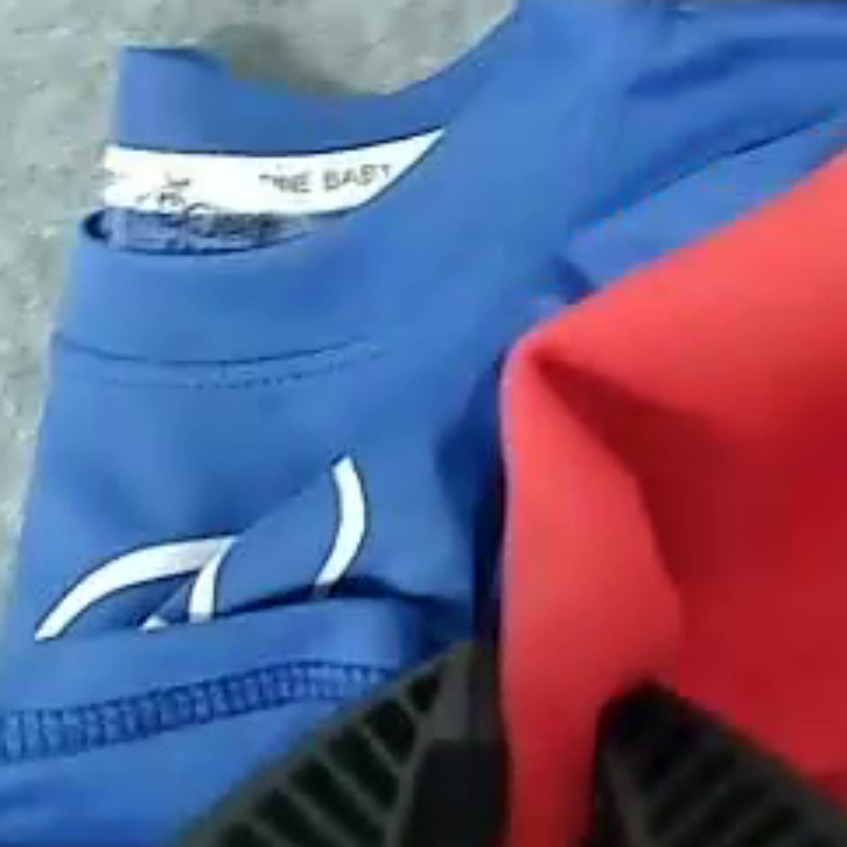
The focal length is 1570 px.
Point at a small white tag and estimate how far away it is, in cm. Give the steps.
Pixel: (145, 180)
Opposite edges: (102, 185), (403, 171)
Size in the image = sqrt((403 - 102)^2 + (185 - 171)^2) = 301 px
Real size: about 5.3 cm
Depth = focal length * real size / size in the image = 1570 * 5.3 / 301 = 27.6 cm
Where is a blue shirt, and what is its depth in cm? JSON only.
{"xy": [309, 274], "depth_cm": 26.7}
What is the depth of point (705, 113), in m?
0.253
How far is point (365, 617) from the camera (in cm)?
23.3
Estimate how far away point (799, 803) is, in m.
0.109
